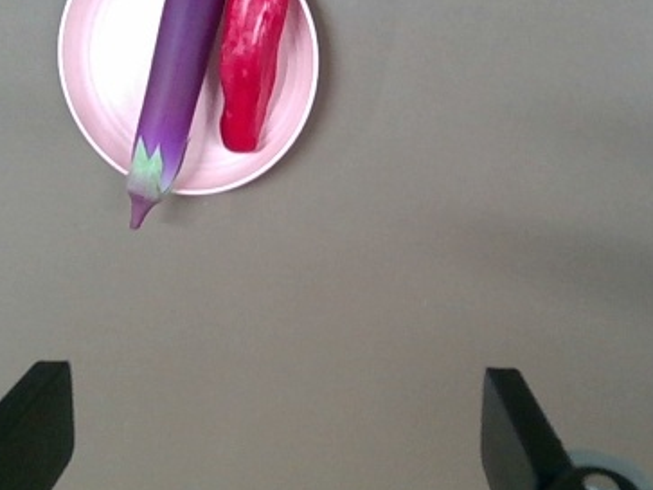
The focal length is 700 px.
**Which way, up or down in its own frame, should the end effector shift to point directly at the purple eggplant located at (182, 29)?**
up

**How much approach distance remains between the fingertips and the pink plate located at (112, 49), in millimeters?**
377 mm

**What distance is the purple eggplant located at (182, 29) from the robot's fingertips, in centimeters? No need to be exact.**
34 cm

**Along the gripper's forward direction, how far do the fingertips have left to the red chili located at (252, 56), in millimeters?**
315 mm

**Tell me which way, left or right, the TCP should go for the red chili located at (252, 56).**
left

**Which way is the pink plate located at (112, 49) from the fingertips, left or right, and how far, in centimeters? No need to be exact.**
left 15 cm

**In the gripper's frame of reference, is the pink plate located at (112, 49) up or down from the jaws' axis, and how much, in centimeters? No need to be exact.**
up 10 cm

